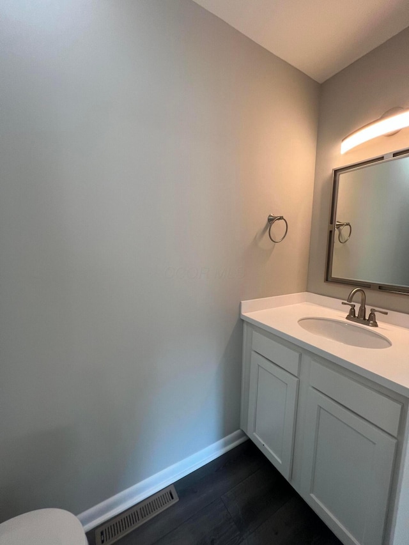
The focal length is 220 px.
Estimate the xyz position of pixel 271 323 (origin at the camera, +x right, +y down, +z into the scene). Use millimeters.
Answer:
(372, 285, 1236)

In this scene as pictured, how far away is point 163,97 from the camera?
40.1 inches

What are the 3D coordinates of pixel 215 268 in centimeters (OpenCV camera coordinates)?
(6, -3, 127)

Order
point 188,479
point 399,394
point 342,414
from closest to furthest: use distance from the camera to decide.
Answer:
point 399,394 < point 342,414 < point 188,479

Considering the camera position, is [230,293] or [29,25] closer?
[29,25]

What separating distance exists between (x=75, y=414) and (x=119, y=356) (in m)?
0.29

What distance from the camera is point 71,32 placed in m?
0.82

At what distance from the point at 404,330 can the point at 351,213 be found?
0.75 m

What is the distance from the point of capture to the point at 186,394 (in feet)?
4.14

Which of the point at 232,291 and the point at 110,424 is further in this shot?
the point at 232,291

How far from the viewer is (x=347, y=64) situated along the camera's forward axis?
1366 mm

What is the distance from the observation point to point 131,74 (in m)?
0.94

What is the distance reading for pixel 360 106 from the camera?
1.34 meters

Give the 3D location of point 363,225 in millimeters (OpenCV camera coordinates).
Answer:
(995, -295, 1384)

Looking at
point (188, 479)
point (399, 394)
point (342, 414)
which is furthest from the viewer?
point (188, 479)

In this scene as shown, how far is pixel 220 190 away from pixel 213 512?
167 centimetres

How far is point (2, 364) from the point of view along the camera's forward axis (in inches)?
32.3

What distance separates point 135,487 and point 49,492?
0.41 meters

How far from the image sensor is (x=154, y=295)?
110 centimetres

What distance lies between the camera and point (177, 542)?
101cm

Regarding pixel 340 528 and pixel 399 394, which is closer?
pixel 399 394

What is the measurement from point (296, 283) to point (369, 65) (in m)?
1.36

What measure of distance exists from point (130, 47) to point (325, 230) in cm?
150
